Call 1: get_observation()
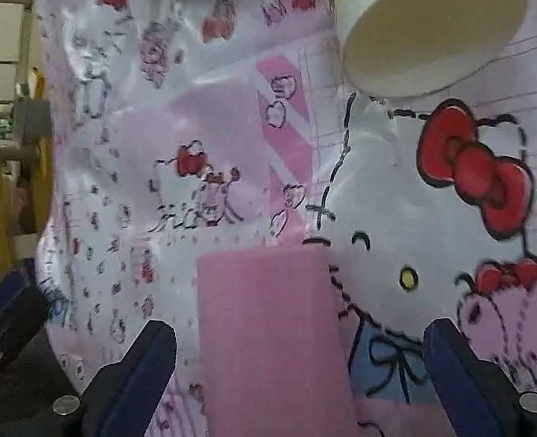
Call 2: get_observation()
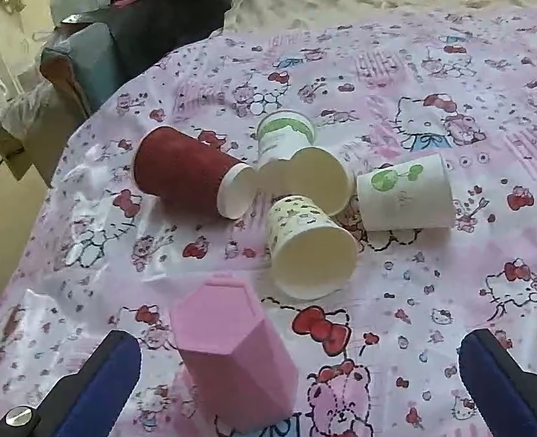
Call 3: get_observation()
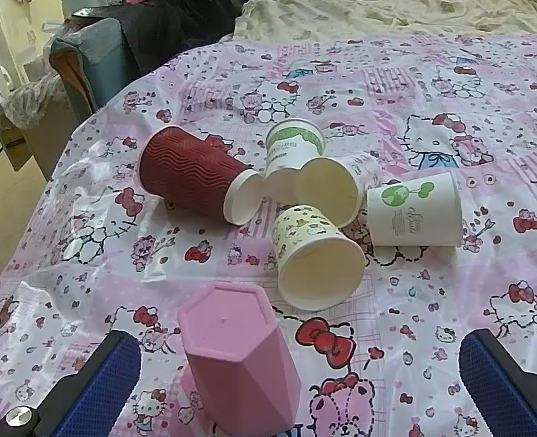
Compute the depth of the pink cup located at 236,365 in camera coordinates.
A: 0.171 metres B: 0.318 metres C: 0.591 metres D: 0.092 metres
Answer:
A
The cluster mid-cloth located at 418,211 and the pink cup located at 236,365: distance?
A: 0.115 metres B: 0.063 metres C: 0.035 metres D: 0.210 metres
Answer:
D
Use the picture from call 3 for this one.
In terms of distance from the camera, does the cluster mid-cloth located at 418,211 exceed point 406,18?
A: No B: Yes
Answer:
A
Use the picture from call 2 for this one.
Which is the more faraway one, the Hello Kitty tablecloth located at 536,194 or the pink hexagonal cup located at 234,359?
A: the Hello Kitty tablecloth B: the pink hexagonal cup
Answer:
A
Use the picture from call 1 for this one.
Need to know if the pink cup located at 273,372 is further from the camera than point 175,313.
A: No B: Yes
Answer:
A
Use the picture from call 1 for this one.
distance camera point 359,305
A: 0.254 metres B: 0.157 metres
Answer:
B
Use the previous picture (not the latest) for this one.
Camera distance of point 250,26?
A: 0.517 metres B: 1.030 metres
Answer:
B
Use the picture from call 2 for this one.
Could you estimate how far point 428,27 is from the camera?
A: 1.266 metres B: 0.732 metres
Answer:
B
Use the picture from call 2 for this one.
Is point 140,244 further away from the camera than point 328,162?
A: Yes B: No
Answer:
A
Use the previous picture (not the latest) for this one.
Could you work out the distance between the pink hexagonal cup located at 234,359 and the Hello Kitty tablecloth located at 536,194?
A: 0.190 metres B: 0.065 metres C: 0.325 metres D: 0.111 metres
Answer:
C
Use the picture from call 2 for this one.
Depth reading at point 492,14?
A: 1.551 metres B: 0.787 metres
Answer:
B
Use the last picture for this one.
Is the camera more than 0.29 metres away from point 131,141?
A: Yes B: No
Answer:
A
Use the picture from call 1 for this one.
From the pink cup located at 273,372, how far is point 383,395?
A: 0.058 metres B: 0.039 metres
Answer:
A
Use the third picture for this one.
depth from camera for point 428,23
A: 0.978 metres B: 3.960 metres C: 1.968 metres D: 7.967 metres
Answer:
A
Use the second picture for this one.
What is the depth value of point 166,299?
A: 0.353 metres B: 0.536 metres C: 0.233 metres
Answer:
A
